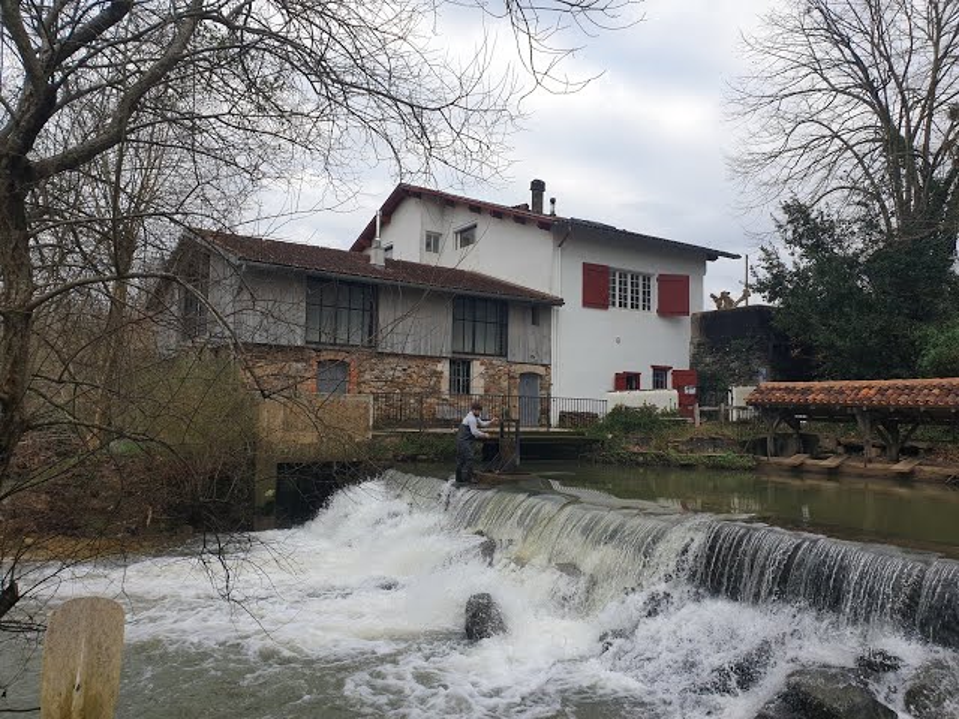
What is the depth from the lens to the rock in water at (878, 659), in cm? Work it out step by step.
Edge pixels: (855, 660), (902, 662)
True size across the line of sight ≈ 37.7 cm
Size in the image = √((902 - 855)² + (662 - 660)²) = 47 px
Focal length ≈ 760 px
Distance = focal length × true size / size in the image = 760 × 37.7 / 47 = 609.6 cm
